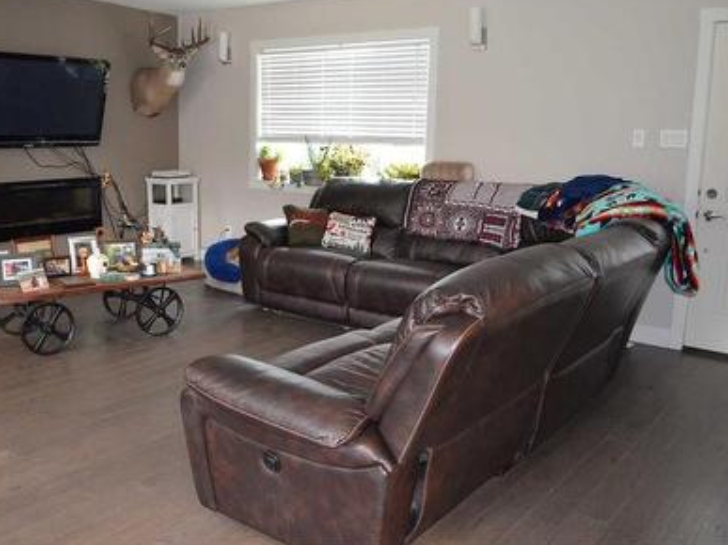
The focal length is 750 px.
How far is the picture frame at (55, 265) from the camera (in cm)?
453.1
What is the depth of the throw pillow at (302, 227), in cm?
542.6
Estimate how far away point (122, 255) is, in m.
4.711
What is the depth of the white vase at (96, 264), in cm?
456.6
